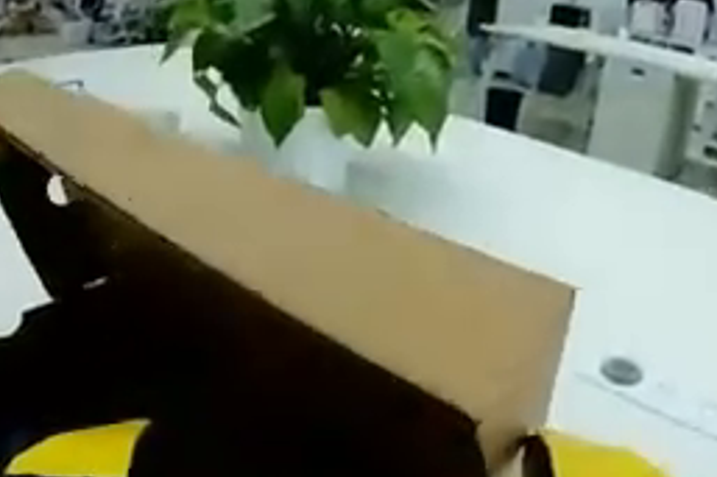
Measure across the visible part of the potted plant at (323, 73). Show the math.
Actual size ≈ 34.4 cm
Endpoints: (167, 24), (449, 114)
Size in pixels = √((449 − 167)² + (114 − 24)²) = 296 px
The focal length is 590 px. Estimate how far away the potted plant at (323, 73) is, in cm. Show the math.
Distance from the camera = focal length × actual size / size in pixels = 590 × 34.4 / 296 = 68.6 cm
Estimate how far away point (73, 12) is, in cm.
505.4
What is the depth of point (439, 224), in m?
0.706
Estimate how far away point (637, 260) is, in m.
0.634
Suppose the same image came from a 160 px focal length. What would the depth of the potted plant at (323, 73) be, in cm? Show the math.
Distance from the camera = focal length × actual size / size in pixels = 160 × 34.4 / 296 = 18.6 cm
